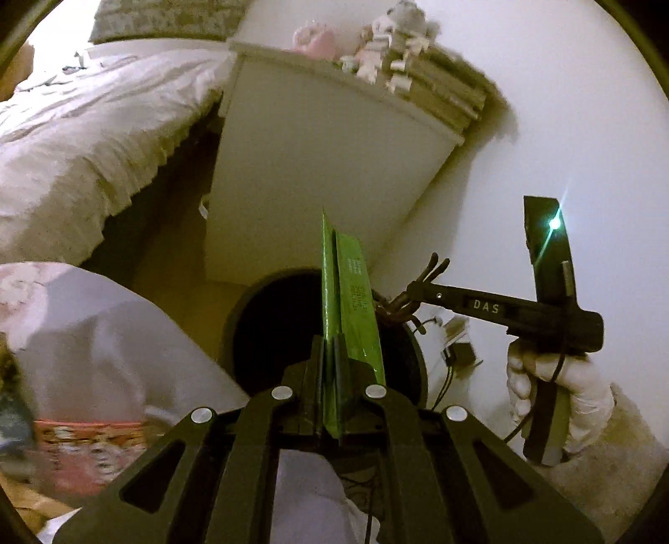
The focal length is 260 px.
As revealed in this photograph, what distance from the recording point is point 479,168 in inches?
20.47

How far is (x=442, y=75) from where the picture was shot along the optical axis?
15.87 inches

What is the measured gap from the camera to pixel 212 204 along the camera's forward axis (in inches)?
24.08

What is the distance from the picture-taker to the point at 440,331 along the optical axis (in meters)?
0.526

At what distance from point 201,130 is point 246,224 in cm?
79.2

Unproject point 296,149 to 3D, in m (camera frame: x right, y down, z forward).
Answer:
(-0.075, -0.298, 0.533)

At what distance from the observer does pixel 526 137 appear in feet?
1.259

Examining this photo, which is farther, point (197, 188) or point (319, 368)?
point (197, 188)

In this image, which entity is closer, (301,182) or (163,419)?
(163,419)

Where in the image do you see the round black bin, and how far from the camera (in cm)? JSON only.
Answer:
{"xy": [267, 327], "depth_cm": 38.2}

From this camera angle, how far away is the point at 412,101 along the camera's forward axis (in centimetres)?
47.4

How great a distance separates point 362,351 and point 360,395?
0.057 meters

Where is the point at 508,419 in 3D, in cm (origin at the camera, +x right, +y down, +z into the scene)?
(35.7, 28.0, 36.3)

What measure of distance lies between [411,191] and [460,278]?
279mm

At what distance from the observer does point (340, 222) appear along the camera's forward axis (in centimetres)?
72.9

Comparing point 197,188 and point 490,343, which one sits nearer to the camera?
point 490,343

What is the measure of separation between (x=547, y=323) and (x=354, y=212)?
629 mm

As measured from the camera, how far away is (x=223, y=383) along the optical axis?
0.164 metres
